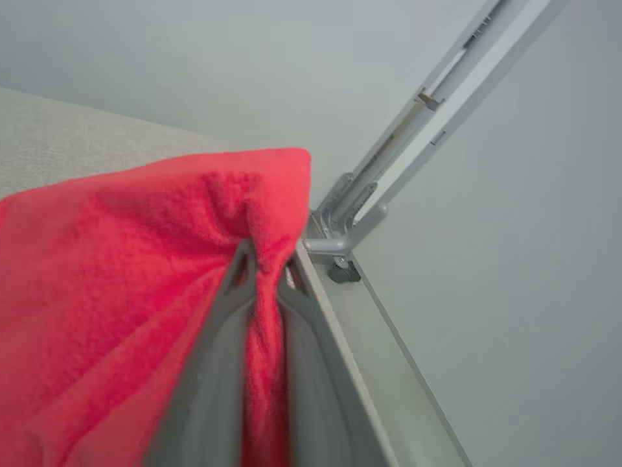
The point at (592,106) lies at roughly 21.0 in from the camera.
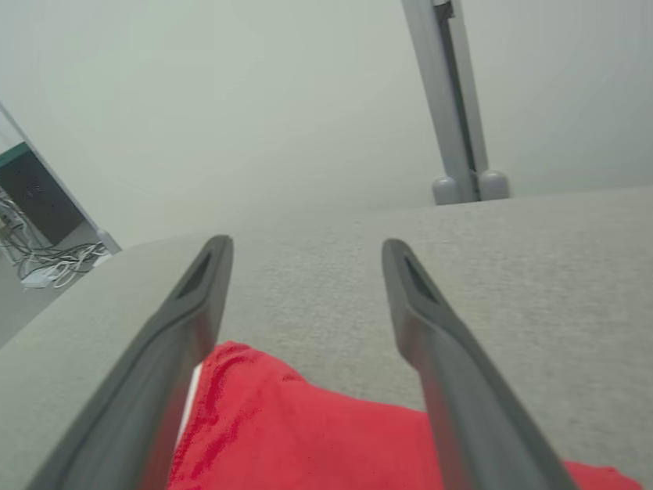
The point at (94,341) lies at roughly 13.8 in from the camera.
